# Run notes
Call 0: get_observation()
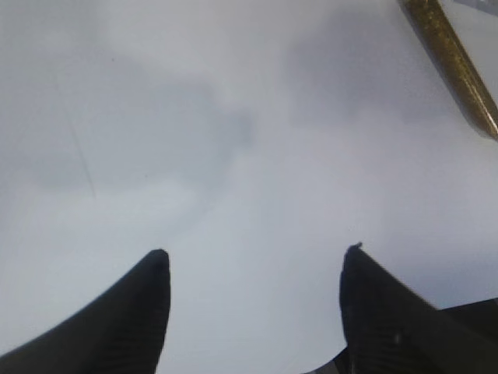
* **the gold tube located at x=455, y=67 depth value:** 21.0 cm.
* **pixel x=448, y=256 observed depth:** 23.7 cm.
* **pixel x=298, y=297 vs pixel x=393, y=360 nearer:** Pixel x=393, y=360.
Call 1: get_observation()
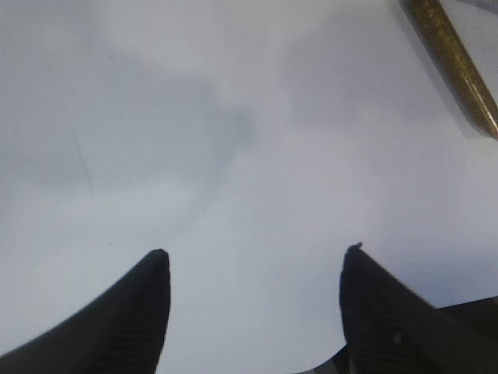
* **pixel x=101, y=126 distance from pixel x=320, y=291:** 16.2 cm.
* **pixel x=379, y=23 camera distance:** 21.2 cm.
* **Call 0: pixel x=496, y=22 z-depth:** 21.6 cm.
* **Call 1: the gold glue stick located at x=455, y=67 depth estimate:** 21.0 cm.
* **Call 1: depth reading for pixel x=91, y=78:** 21.1 cm.
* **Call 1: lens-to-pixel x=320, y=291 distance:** 23.7 cm.
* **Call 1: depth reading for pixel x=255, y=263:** 23.3 cm.
